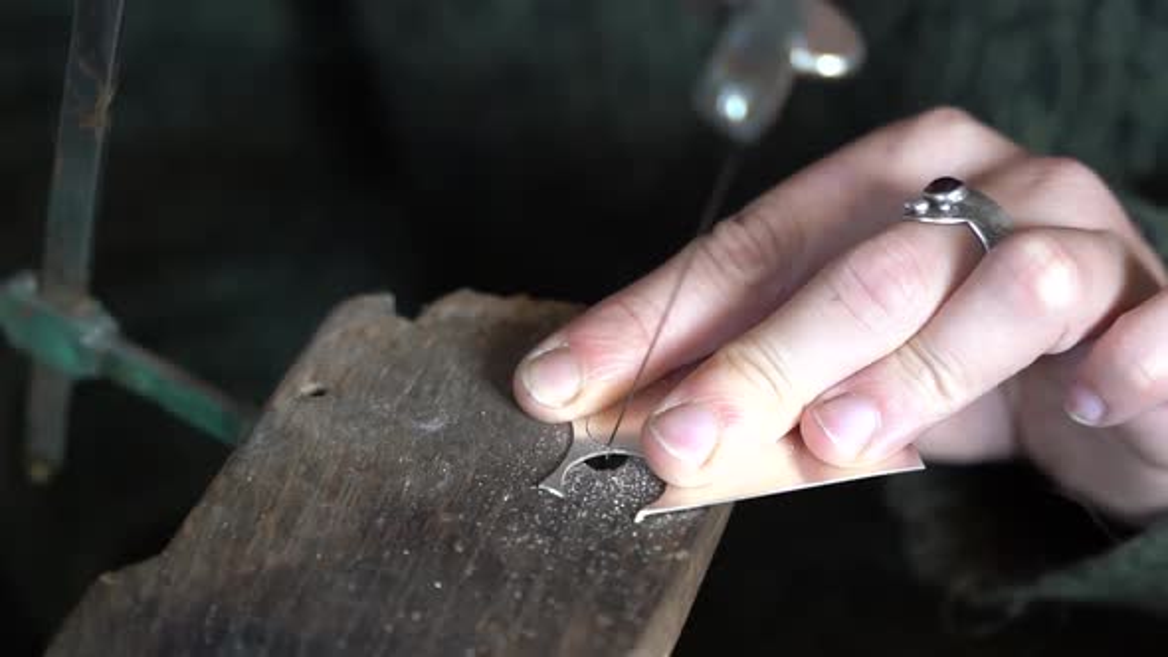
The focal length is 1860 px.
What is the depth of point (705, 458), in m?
0.288
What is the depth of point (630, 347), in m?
0.307
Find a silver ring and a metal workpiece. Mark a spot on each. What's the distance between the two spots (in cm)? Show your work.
Silver ring: pixel (961, 210), depth ≈ 31.3 cm
Metal workpiece: pixel (745, 468), depth ≈ 29.3 cm
Offset across the image ≈ 5.6 cm
Depth offset = 31.3 - 29.3 = 2.0 cm
Straight-line distance = √(offset across the image² + depth offset²) = √(5.6² + 2.0²) = 5.9 cm
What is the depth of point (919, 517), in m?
0.360
